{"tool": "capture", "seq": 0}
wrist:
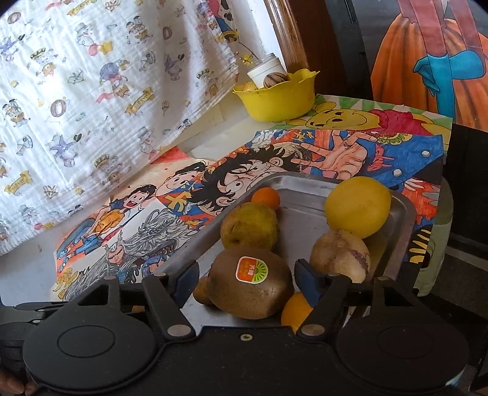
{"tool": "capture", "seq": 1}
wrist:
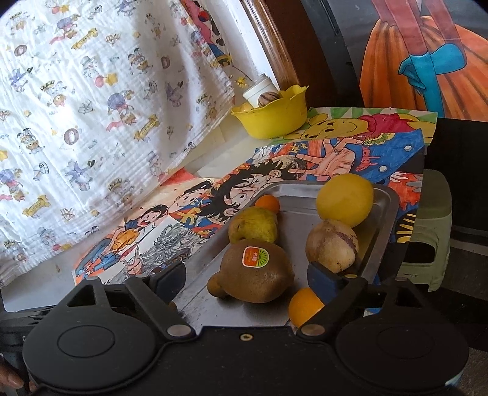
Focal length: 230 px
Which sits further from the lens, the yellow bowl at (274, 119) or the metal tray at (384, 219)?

the yellow bowl

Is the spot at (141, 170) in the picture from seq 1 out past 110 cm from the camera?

no

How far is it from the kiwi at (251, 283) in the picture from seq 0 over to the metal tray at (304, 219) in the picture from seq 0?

around 11.8 cm

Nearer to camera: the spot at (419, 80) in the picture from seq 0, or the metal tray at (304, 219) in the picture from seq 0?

the metal tray at (304, 219) in the picture from seq 0

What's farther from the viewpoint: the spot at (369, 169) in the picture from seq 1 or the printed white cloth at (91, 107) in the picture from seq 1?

the printed white cloth at (91, 107) in the picture from seq 1

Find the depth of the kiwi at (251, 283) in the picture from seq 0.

around 14.6 cm

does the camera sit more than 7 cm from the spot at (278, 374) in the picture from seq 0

no

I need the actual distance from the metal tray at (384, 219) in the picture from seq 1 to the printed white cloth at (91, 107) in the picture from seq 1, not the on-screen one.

around 53.4 cm

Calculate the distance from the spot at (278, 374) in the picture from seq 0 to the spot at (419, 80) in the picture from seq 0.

around 79.6 cm

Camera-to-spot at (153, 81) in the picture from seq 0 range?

around 38.8 cm

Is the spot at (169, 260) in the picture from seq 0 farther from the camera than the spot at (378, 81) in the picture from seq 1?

no

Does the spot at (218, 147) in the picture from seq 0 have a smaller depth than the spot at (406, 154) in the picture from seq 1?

no

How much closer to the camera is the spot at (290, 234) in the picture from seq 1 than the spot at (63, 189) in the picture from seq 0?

8.2 cm

